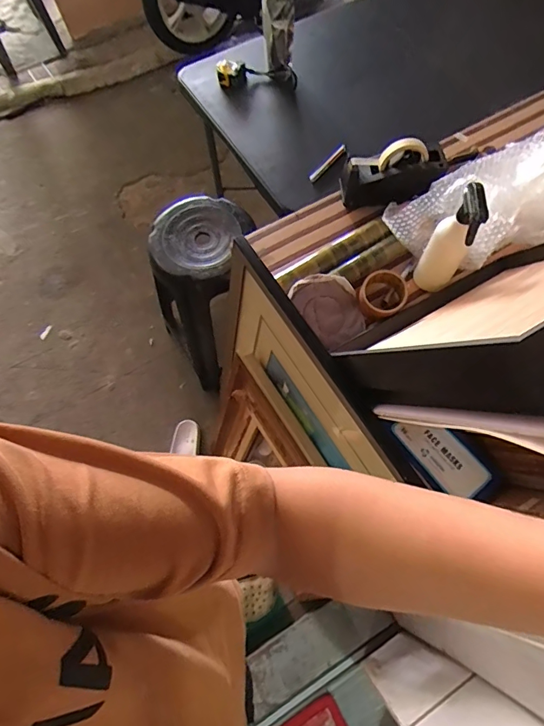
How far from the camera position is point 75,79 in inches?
87.84

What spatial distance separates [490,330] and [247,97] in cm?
93.4

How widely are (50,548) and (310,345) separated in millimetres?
612

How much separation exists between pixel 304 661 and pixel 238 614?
2.677 feet

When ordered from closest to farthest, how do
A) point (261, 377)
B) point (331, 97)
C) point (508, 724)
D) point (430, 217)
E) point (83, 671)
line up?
point (83, 671), point (508, 724), point (430, 217), point (261, 377), point (331, 97)

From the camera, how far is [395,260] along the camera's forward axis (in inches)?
34.89

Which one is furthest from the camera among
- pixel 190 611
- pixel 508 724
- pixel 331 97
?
pixel 331 97

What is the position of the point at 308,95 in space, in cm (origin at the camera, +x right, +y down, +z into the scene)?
(9.1, -66.4, 108.2)

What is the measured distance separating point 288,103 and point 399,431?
93.8cm

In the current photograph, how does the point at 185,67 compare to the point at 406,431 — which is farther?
the point at 185,67

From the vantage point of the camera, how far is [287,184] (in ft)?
3.348

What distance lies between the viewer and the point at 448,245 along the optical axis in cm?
75.3

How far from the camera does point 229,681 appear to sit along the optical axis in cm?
47.9

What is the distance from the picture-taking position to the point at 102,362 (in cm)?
166.5

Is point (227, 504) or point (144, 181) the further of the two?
point (144, 181)

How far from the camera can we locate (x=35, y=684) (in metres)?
0.193

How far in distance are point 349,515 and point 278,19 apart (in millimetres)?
1197

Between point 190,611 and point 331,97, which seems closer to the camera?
point 190,611

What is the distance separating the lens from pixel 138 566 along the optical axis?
231 millimetres

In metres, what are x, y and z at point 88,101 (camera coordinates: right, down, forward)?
(-0.948, -1.354, 2.256)

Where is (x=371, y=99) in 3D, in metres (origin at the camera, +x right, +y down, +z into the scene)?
(0.276, -0.733, 1.211)

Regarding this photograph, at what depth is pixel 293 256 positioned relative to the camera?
2.958 ft

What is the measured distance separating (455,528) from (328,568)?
78 mm
